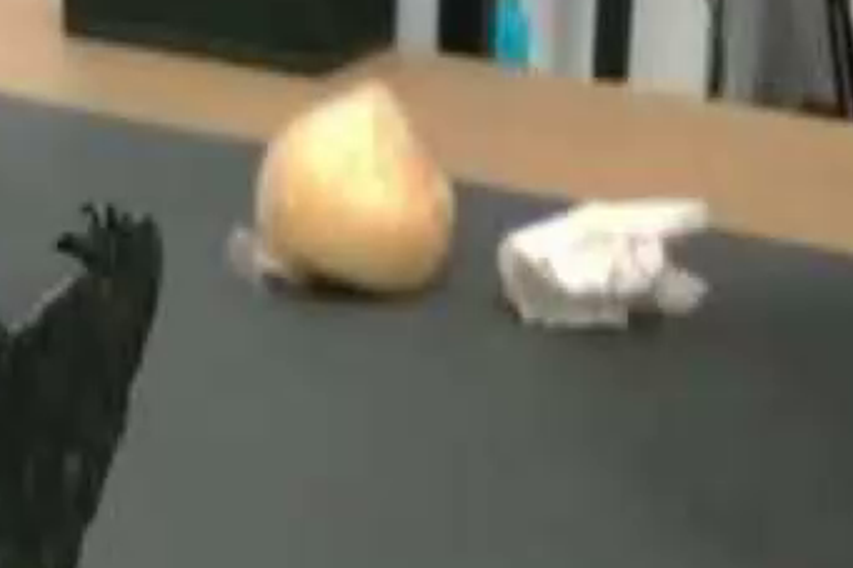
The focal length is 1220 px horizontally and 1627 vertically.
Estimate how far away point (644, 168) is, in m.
0.701
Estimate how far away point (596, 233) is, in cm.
48.3
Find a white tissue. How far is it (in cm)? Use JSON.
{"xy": [589, 266], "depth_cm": 47.5}
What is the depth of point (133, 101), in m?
0.722
